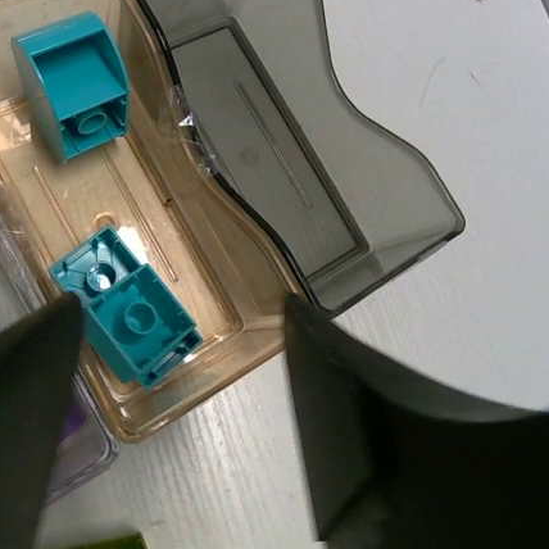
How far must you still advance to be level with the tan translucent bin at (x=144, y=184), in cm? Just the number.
9.8

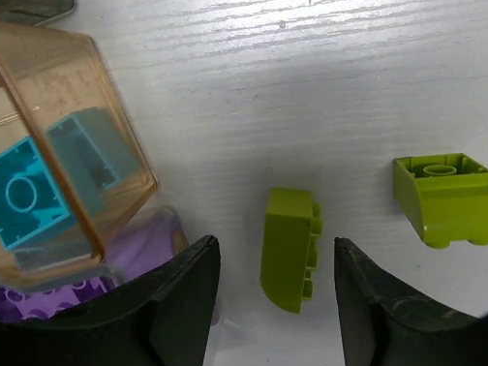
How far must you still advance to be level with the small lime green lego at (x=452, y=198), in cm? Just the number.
0.6

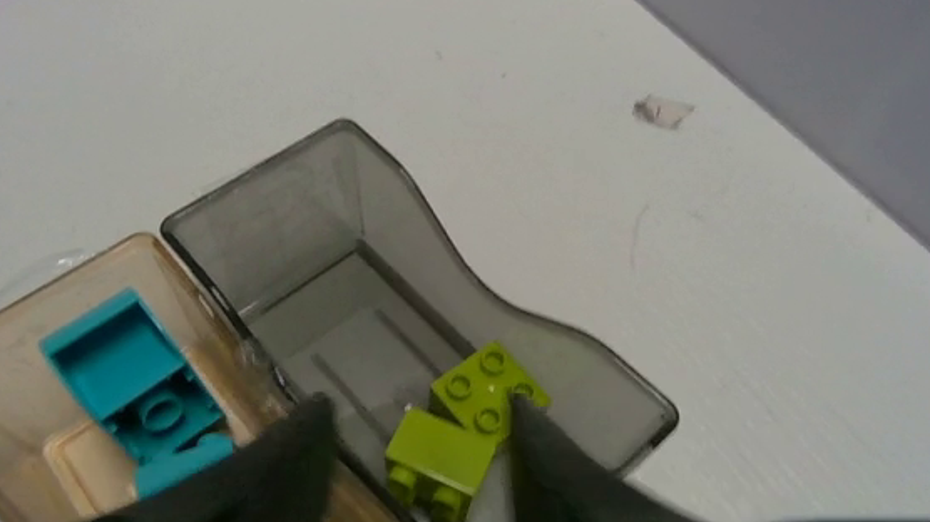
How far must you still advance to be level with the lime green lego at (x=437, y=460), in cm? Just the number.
2.0

